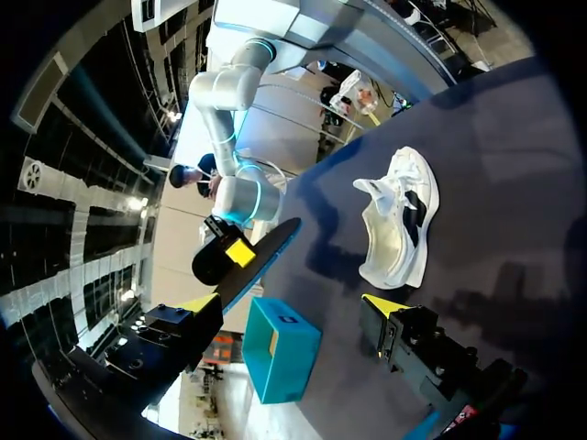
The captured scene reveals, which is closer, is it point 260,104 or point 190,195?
point 190,195

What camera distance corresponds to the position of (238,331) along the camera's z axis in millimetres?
2546

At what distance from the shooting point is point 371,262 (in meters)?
0.309

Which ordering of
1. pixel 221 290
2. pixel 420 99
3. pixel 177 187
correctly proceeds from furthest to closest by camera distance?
pixel 177 187
pixel 420 99
pixel 221 290

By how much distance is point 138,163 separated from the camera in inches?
166.72

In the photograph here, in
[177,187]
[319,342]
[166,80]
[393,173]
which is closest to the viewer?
[393,173]

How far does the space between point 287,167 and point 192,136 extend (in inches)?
50.27

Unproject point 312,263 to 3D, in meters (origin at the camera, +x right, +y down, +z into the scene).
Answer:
(0.074, 0.139, 0.683)

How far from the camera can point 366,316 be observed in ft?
0.319

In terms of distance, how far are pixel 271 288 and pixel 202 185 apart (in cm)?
141.2

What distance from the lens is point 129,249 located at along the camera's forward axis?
15.489ft

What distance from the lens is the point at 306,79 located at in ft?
7.953

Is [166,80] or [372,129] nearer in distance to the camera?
[372,129]

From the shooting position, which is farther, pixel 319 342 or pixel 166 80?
pixel 166 80

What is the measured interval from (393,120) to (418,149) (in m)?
0.152

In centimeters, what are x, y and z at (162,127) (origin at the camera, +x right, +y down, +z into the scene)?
(-402.5, -302.9, 452.0)

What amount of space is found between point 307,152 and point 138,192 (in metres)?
5.665

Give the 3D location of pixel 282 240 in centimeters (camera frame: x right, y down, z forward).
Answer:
(-0.9, 1.7, 20.5)

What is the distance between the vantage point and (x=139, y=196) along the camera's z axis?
4942 mm

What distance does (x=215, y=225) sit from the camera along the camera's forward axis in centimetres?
28.8

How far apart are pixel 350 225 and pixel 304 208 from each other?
1.190 feet

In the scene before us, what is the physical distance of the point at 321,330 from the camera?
51.7cm

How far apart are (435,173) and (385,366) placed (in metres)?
0.405
